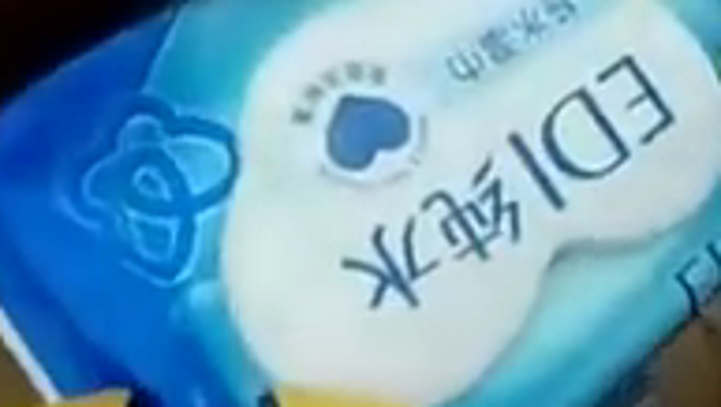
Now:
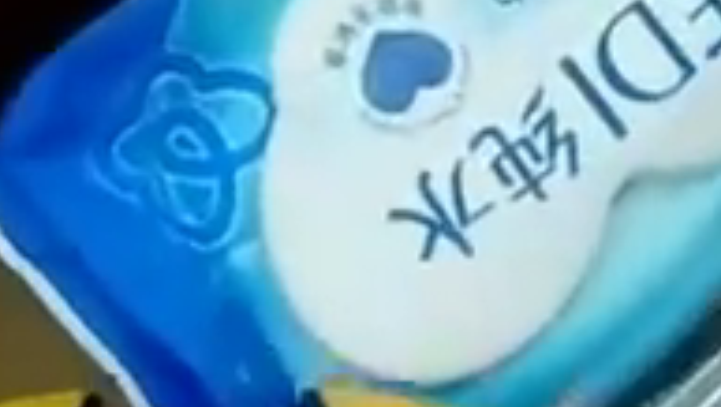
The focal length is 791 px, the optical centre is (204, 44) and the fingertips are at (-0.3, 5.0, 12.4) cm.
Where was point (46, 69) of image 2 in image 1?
[24, 99]
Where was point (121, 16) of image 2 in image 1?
[102, 56]
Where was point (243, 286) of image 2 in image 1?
[199, 323]
